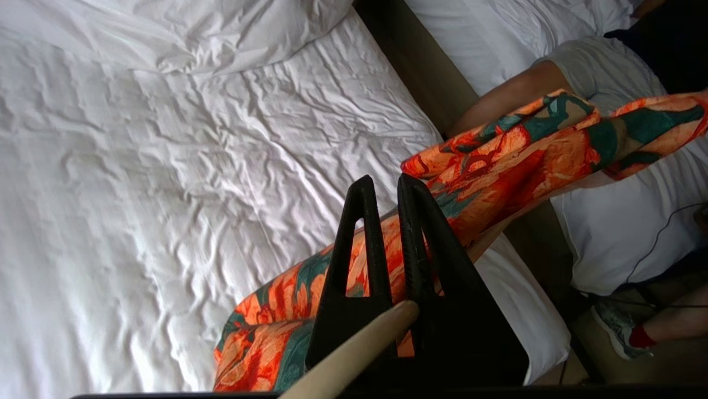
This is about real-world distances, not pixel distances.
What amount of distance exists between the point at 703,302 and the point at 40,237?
6.274 feet

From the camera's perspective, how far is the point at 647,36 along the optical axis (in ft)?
4.635

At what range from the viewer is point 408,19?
188.1cm

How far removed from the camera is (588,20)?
4.923 feet

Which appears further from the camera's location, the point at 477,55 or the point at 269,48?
the point at 477,55

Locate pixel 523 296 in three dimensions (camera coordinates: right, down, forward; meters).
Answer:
(0.413, 0.237, 0.880)

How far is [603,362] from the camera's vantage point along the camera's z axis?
4.873ft

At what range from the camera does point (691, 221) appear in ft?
3.763

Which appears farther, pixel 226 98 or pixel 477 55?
pixel 477 55

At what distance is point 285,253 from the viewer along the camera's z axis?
2.555 ft

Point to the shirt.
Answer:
(515, 160)

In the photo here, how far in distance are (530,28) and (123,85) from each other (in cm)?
141.2

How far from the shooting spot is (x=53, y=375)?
57.8 centimetres

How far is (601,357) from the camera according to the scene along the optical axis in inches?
58.83

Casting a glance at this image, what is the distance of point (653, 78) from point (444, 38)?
0.832 m

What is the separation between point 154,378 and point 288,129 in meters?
0.605

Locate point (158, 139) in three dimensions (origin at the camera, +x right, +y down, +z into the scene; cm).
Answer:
(-44.7, -13.5, 82.3)

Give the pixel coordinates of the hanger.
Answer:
[359, 356]

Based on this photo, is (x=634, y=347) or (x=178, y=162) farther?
(x=634, y=347)
